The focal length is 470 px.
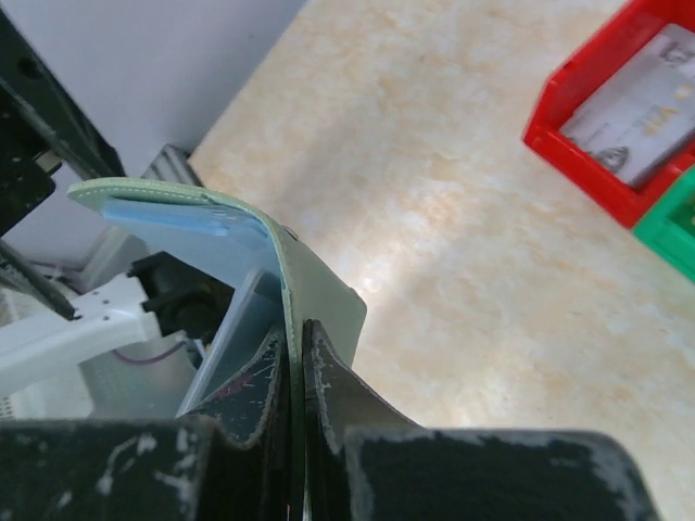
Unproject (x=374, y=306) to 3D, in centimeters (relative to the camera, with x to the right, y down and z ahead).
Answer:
(2.8, 5.0, 51.3)

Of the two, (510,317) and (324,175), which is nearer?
(510,317)

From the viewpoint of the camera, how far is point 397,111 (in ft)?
1.76

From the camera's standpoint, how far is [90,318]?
44.4cm

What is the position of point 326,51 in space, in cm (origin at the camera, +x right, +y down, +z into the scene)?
(-2.8, -26.9, 60.5)

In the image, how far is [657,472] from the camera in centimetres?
37.2

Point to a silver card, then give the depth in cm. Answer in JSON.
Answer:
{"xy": [660, 103], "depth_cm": 39.0}

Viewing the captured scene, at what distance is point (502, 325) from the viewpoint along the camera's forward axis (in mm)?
445

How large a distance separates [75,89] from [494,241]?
559 mm

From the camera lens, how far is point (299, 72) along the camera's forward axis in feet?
2.04

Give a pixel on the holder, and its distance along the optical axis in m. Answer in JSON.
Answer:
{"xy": [326, 300], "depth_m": 0.156}

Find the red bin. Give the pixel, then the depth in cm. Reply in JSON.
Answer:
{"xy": [590, 152], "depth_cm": 40.9}

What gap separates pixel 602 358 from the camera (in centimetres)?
40.2

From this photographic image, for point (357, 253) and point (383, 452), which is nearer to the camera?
point (383, 452)

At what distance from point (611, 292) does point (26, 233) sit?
2.550 feet

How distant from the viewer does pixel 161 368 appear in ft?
2.15

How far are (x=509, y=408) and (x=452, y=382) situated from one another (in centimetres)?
5.5

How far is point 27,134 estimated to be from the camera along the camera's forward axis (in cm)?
20.7

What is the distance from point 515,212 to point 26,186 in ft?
1.30

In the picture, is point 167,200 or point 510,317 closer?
point 167,200
